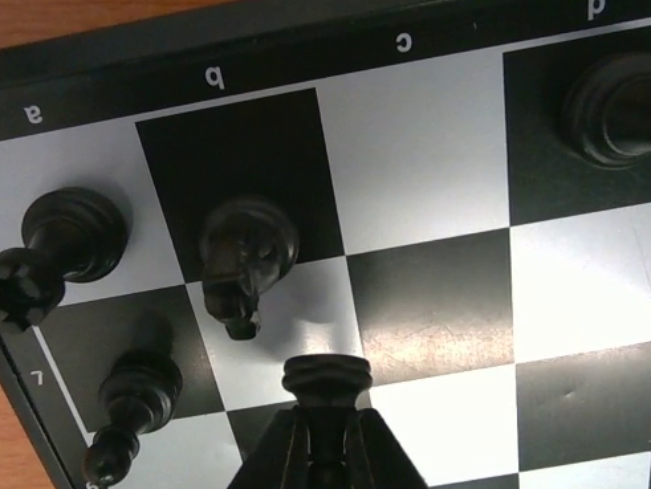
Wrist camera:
Question: What's the camera-distance offset of the spot at pixel 243,436 beyond the spot at pixel 475,76?
(a) 1.3cm
(b) 5.8cm
(c) 0.6cm
(d) 2.8cm
Answer: (d) 2.8cm

Question: What's farther from the viewpoint: the spot at pixel 180,422 or the spot at pixel 434,24?
(a) the spot at pixel 180,422
(b) the spot at pixel 434,24
Answer: (a) the spot at pixel 180,422

Question: Straight-line distance, the spot at pixel 434,24 to the spot at pixel 180,422?
(a) 9.4cm
(b) 2.5cm
(c) 1.3cm
(d) 4.9cm
Answer: (a) 9.4cm

Question: Give the 3D distance separating the spot at pixel 475,76 and the spot at pixel 15,219.
(a) 8.6cm
(b) 13.6cm
(c) 5.4cm
(d) 21.5cm
Answer: (a) 8.6cm

Question: What distance is there between the spot at pixel 243,436 and the spot at pixel 85,447?
(a) 3.6cm
(b) 2.5cm
Answer: (a) 3.6cm

Question: Taking 20cm as the threshold, is the spot at pixel 85,447 beyond it from the camera?
(a) No
(b) Yes
Answer: (a) No

Question: Need depth of the spot at pixel 15,219 from the camera.
(a) 9.4cm
(b) 38.9cm
(c) 19.1cm
(d) 4.6cm
Answer: (a) 9.4cm

